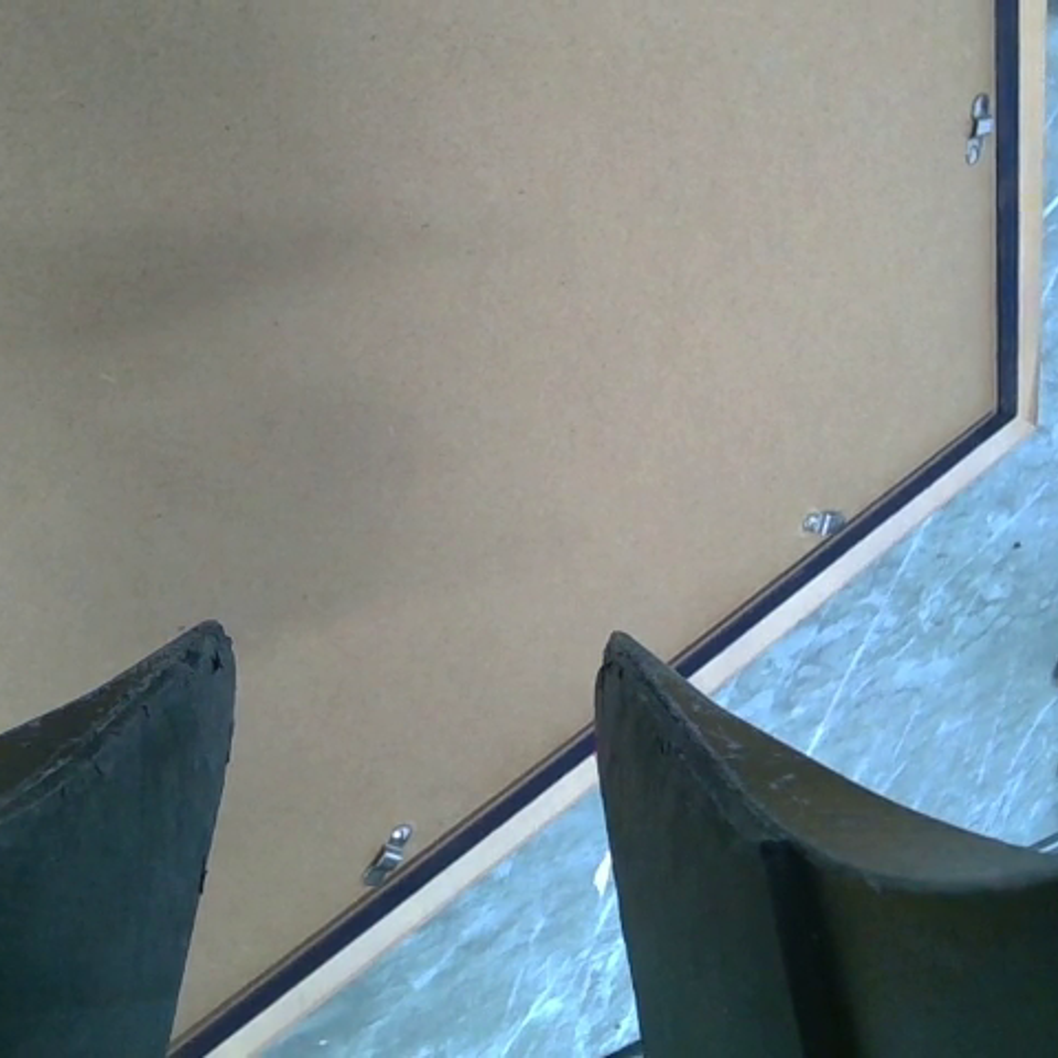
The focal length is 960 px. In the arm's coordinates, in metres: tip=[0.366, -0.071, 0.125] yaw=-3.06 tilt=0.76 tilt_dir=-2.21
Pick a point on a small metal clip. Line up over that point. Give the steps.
Small metal clip: pixel (389, 858)
Going straight down, the gripper lands at: (207, 484)
Gap right in the image ≈ 0.051 m
Gap up in the image ≈ -0.136 m
Image right, in the arm's axes = (cos(yaw), sin(yaw)) = (cos(-3.06), sin(-3.06)) = (-0.997, -0.082)
Image up, in the arm's axes = (-sin(yaw), cos(yaw)) = (0.082, -0.997)
Move = gap right · image right + gap up · image up = 0.051 · (-0.997, -0.082) + (-0.136) · (0.082, -0.997) = (-0.062, 0.131) m
Target = tip + move = (0.366, -0.071) + (-0.062, 0.131) = (0.304, 0.060) m
Length of the move = √((-0.062)² + 0.131²) = 0.145 m
Lined up to begin with (within 0.02 m)? 0.145 ≥ 0.02, so no
